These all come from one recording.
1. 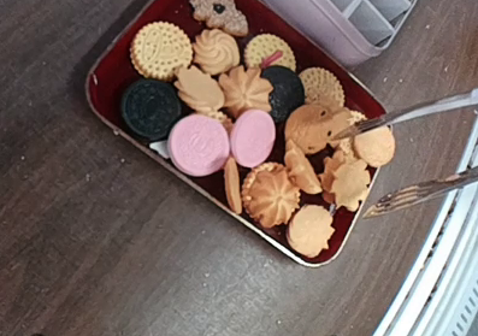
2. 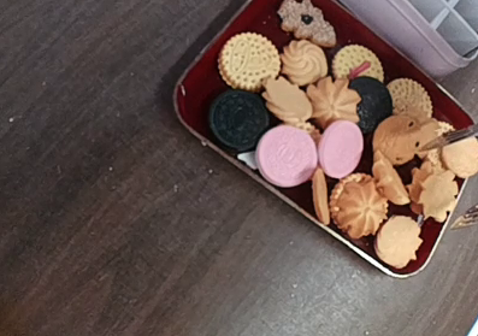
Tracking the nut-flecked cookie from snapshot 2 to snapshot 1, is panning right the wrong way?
yes
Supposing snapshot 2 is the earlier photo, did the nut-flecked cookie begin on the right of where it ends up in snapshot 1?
yes
